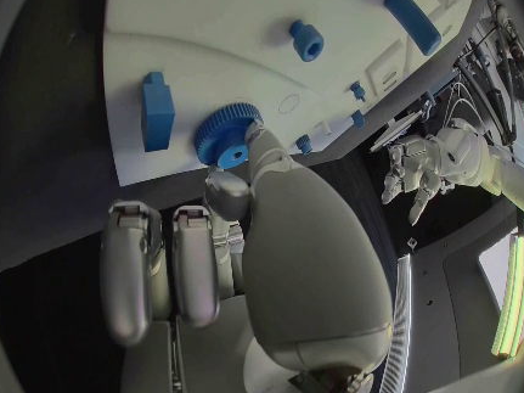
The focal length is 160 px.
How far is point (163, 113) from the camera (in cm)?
5.8
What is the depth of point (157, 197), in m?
0.186
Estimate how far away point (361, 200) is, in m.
1.637
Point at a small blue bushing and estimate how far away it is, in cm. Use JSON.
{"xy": [305, 39], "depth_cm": 6.0}
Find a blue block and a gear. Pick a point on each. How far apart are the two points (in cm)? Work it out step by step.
Blue block: pixel (157, 108), depth ≈ 5.7 cm
Gear: pixel (225, 133), depth ≈ 11.9 cm
Difference in the image plane ≈ 2.0 cm
Depth difference = 11.9 − 5.7 = 6.2 cm
Distance = √(difference in the image plane² + depth difference²) = √(2.0² + 6.2²) = 6.5 cm
